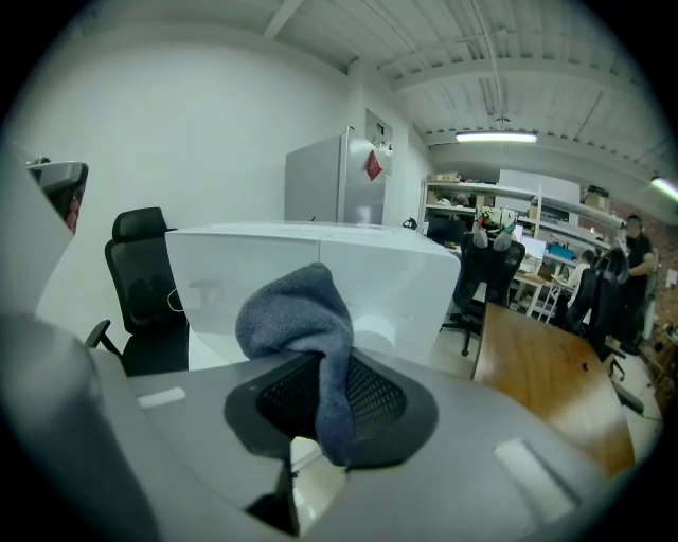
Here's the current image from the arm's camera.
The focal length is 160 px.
the point at x=239, y=194 vs the point at x=442, y=179 nearer:
point at x=239, y=194
deeper object, the point at x=475, y=269 vs the point at x=424, y=164:
point at x=424, y=164
the point at x=424, y=164 distance from the point at x=239, y=194 (millimetres):
3179
range the point at x=269, y=161 to the point at x=279, y=151 (millimetres):
115
viewer distance to the point at x=279, y=151 (millimetres):
1028
camera depth of the point at x=269, y=161 (millimetres):
1008
the point at x=250, y=181 camera depth (millimetres):
973
